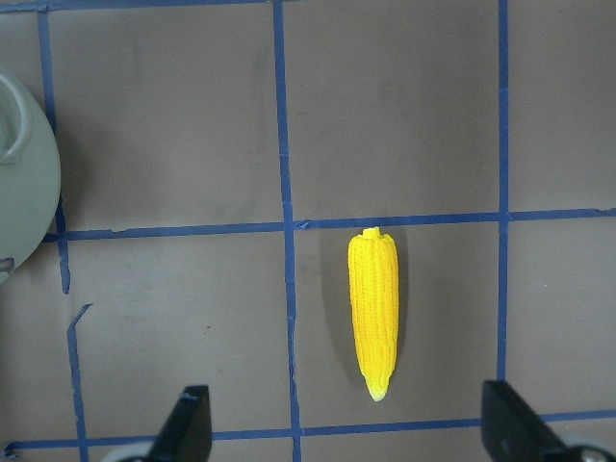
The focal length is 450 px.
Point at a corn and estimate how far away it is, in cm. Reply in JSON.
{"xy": [374, 312], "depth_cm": 45.4}
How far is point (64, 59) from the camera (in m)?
0.46
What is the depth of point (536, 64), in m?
0.47
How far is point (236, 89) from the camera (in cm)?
46.6
